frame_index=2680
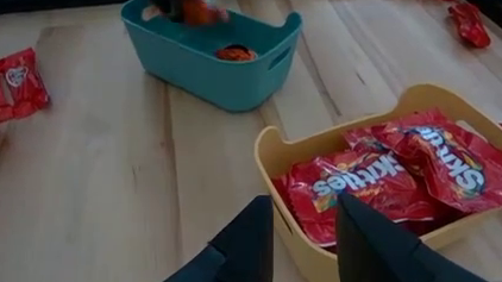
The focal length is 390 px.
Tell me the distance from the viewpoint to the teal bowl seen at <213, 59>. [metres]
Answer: approximately 0.304 m
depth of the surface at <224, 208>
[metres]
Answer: approximately 0.270 m
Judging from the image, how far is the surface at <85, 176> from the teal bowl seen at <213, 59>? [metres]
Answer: approximately 0.132 m
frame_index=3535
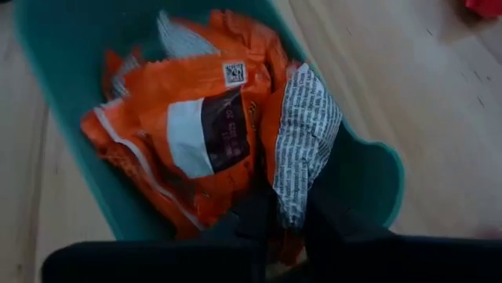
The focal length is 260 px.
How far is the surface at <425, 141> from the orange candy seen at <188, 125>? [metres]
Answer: approximately 0.143 m
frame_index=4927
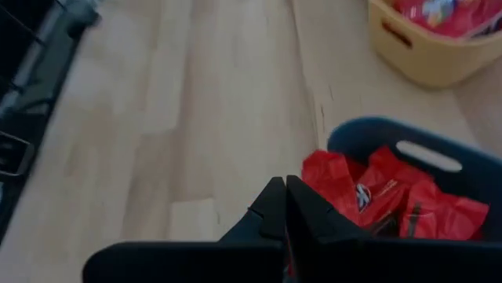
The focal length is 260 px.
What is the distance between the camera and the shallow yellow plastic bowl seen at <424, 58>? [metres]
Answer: approximately 0.183 m
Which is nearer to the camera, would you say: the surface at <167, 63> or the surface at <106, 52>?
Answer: the surface at <167, 63>
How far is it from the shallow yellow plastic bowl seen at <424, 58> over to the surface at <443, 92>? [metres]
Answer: approximately 0.046 m
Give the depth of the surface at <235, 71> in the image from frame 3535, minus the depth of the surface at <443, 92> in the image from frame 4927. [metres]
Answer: -0.095 m
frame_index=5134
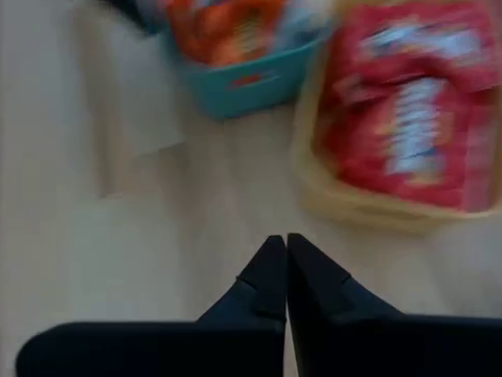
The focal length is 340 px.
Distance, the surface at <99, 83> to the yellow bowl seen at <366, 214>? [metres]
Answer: approximately 0.230 m
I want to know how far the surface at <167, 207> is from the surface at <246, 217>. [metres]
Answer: approximately 0.054 m
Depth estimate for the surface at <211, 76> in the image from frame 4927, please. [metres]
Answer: approximately 0.293 m
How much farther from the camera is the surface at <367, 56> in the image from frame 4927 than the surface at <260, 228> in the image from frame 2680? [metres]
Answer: 0.163 m
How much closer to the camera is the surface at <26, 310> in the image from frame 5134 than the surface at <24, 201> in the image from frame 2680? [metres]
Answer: 0.072 m
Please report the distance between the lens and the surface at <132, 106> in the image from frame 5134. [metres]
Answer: approximately 0.265 m
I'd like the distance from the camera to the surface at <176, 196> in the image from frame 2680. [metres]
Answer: approximately 0.278 m
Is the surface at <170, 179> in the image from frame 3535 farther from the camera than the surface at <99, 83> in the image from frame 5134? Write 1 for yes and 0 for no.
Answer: 0
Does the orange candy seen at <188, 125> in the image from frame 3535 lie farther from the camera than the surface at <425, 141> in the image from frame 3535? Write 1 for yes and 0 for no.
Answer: 0
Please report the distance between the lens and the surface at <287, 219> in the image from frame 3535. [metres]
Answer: approximately 0.085 m
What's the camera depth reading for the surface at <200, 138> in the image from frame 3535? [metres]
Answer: approximately 0.103 m
